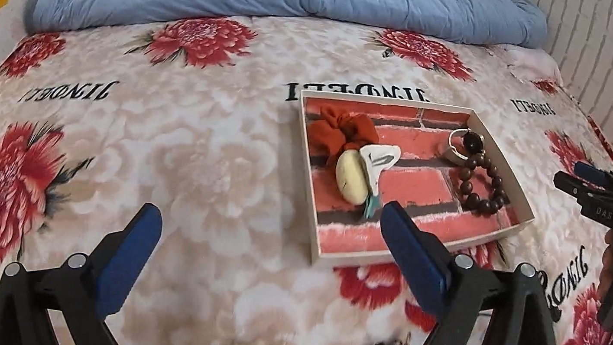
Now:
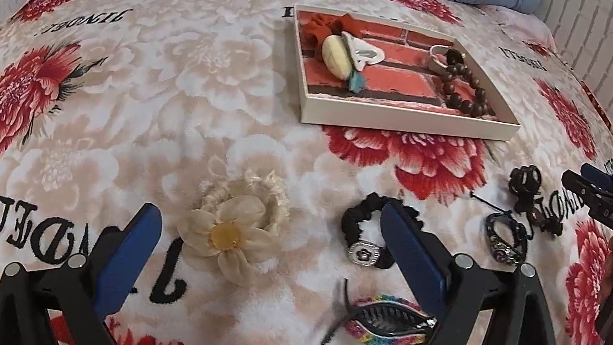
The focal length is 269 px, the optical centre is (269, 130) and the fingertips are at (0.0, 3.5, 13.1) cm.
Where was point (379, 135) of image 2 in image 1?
[392, 267]
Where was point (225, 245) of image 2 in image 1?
out of view
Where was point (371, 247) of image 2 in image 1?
out of view
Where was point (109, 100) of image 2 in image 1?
[99, 228]
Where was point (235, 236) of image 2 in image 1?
out of view
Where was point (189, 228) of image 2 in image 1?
out of view
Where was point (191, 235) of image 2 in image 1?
out of view
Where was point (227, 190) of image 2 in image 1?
out of view
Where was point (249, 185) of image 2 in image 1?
out of view
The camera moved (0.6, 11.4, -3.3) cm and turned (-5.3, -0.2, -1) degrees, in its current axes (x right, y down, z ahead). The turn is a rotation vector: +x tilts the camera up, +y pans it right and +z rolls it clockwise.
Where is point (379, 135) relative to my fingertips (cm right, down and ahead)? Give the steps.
Same point in image 1: (392, 267)
Lens distortion: too large to triangulate
Depth by eye ≈ 27.0 cm
Right of the camera ≈ 11.8 cm
Down from the camera ≈ 0.5 cm
Offset = (right, down, depth) - fingertips = (11.8, 0.5, 27.0) - (0.0, 3.5, 13.1) = (11.8, -3.0, 13.9) cm
Between the fingers? no
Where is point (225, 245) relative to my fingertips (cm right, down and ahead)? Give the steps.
Same point in image 1: out of view, so can't triangulate
Depth by eye ≈ 16.6 cm
Right of the camera ≈ -3.0 cm
Down from the camera ≈ 7.7 cm
Offset = (right, down, depth) - fingertips = (-3.0, 7.7, 16.6) - (0.0, 3.5, 13.1) = (-3.0, 4.2, 3.5) cm
Between the fingers? no
